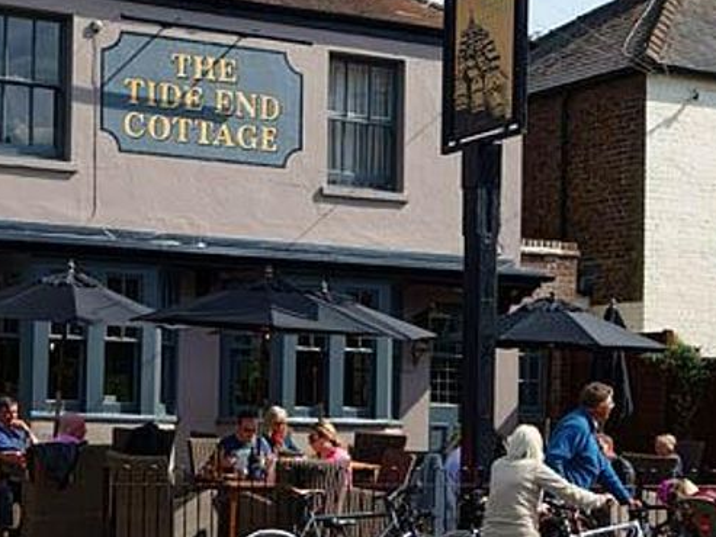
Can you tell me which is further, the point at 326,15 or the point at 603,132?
the point at 603,132

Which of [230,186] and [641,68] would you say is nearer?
[230,186]

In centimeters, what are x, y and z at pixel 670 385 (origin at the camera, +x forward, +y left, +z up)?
(2306, -383, -143)

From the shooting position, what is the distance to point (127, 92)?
2001 cm

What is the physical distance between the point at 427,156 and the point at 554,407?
4.01m

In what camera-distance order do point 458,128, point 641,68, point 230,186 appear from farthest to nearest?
point 641,68
point 230,186
point 458,128

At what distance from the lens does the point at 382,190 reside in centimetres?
2175

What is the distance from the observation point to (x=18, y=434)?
1705 centimetres

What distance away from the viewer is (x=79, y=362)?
1966cm

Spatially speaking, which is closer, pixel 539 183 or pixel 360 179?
pixel 360 179

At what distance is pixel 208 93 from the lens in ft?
67.1

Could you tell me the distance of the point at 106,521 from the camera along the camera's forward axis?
12.8 m

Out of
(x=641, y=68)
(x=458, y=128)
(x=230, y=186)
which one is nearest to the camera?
(x=458, y=128)

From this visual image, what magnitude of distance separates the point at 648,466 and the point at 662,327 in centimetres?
610

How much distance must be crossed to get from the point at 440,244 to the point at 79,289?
6.25 meters

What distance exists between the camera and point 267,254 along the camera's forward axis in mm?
20248

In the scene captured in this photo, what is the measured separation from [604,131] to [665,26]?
181 centimetres

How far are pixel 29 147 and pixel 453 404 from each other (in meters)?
6.34

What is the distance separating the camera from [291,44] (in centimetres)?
2103

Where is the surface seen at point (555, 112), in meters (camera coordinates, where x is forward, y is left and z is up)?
(26.16, -2.76, 2.18)

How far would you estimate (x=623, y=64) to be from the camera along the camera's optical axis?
24.6m

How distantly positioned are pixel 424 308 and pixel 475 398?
7.38 meters

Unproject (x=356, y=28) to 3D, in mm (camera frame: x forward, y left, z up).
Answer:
(21408, 16, 2754)
